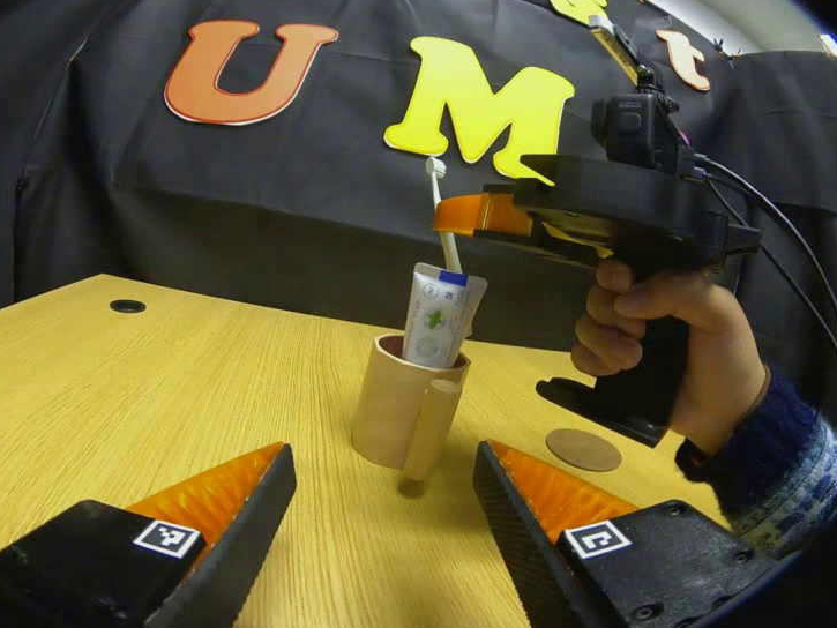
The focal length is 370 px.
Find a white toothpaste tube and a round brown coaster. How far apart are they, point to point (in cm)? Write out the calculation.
White toothpaste tube: at (445, 290), depth: about 22.8 cm
Round brown coaster: at (577, 446), depth: about 31.0 cm
Difference across the image: about 23.2 cm
Depth difference = 31.0 - 22.8 = 8.2 cm
Total distance = sqrt(difference across the image^2 + depth difference^2) = sqrt(23.2^2 + 8.2^2) = 24.6 cm
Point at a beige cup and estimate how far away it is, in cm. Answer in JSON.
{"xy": [403, 411], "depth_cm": 24.2}
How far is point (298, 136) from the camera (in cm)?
53.9
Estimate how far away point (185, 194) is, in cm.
51.9
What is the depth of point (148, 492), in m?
0.144
